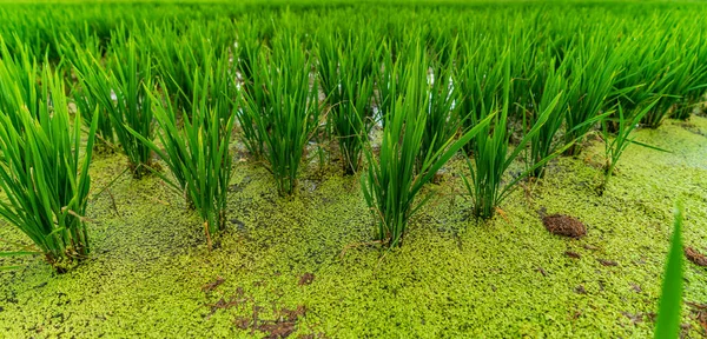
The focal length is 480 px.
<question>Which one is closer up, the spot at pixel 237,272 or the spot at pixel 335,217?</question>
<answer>spot at pixel 237,272</answer>
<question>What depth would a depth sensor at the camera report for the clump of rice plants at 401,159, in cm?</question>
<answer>107.0</answer>
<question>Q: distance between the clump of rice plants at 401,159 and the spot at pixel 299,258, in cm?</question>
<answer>33.5</answer>
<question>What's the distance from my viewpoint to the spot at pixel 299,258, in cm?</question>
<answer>113.5</answer>
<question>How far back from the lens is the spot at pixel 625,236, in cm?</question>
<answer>120.1</answer>
